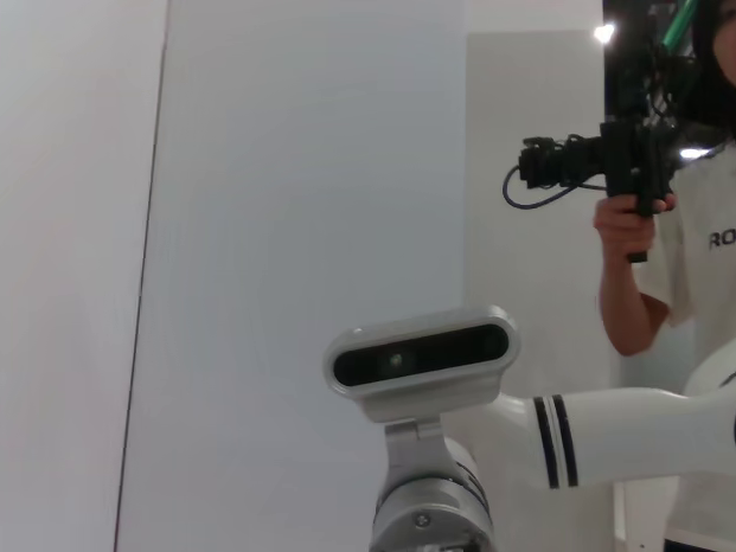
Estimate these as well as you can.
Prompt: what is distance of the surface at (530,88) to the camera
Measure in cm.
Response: 193.7 cm

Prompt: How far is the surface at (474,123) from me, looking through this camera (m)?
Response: 1.932 m

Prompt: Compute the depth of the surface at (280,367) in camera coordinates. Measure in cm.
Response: 83.4 cm

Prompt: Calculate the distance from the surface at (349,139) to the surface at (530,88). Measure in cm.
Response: 117.0 cm

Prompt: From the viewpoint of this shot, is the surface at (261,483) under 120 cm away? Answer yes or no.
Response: Yes

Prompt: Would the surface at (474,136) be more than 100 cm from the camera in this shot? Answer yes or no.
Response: Yes

